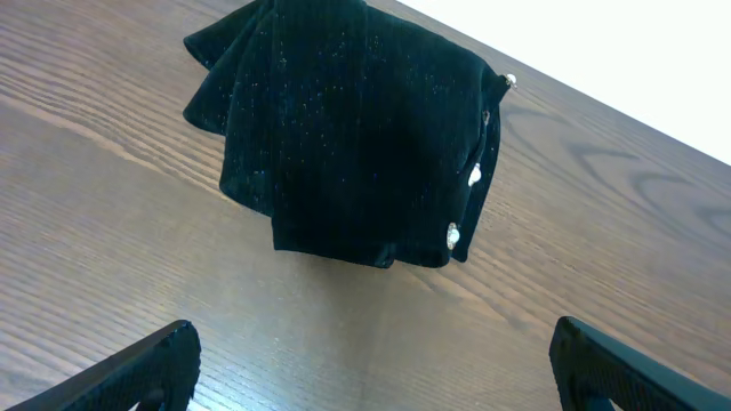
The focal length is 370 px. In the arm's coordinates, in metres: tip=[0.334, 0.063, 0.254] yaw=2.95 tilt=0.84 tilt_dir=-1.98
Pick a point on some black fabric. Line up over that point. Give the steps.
Black fabric: pixel (346, 101)
Spot straight below the gripper: (297, 342)
Gap right in the image ≈ 0.026 m
Gap up in the image ≈ 0.222 m
Image right, in the arm's axes = (cos(yaw), sin(yaw)) = (cos(2.95), sin(2.95)) = (-0.982, 0.190)
Image up, in the arm's axes = (-sin(yaw), cos(yaw)) = (-0.190, -0.982)
Move = gap right · image right + gap up · image up = 0.026 · (-0.982, 0.190) + 0.222 · (-0.190, -0.982) = (-0.068, -0.213) m
Target = tip + move = (0.334, 0.063) + (-0.068, -0.213) = (0.266, -0.150) m
Length of the move = √((-0.068)² + (-0.213)²) = 0.224 m
Already lined up (within 0.02 m)? 0.224 ≥ 0.02, so no
